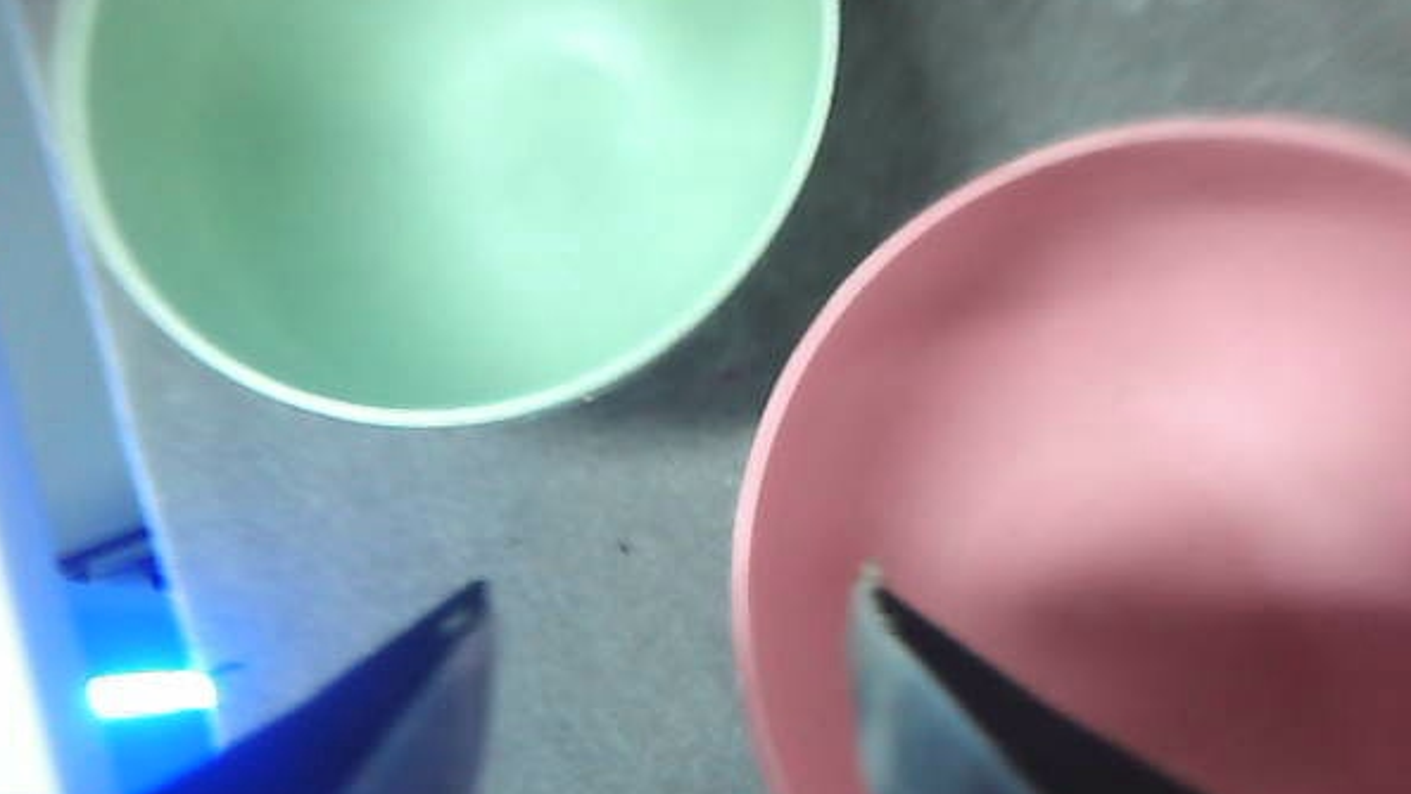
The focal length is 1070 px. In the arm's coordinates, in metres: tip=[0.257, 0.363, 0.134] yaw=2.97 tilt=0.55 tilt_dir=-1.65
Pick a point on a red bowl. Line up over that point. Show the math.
Red bowl: at (1129, 455)
Where the gripper would land: (697, 602)
Error right in the picture ≈ 0.094 m
Error up in the picture ≈ 0.032 m
Picture right, in the arm's axes = (cos(yaw), sin(yaw)) = (cos(2.97), sin(2.97)) = (-0.985, 0.171)
Picture up, in the arm's axes = (-sin(yaw), cos(yaw)) = (-0.171, -0.985)
Move = error right × picture right + error up × picture up = 0.094 × (-0.985, 0.171) + 0.032 × (-0.171, -0.985) = (-0.098, -0.015) m
Target = tip + move = (0.257, 0.363) + (-0.098, -0.015) = (0.159, 0.348) m
Distance to move = √((-0.098)² + (-0.015)²) = 0.099 m
Lined up to begin with (within 0.02 m)? 0.099 ≥ 0.02, so no
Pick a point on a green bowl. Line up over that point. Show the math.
Green bowl: at (454, 93)
Where the gripper would land: (697, 602)
Error right in the picture ≈ -0.060 m
Error up in the picture ≈ 0.124 m
Picture right, in the arm's axes = (cos(yaw), sin(yaw)) = (cos(2.97), sin(2.97)) = (-0.985, 0.171)
Picture up, in the arm's axes = (-sin(yaw), cos(yaw)) = (-0.171, -0.985)
Move = error right × picture right + error up × picture up = -0.060 × (-0.985, 0.171) + 0.124 × (-0.171, -0.985) = (0.038, -0.132) m
Target = tip + move = (0.257, 0.363) + (0.038, -0.132) = (0.295, 0.231) m
Distance to move = √(0.038² + (-0.132)²) = 0.137 m
Lined up to begin with (within 0.02 m)? 0.137 ≥ 0.02, so no
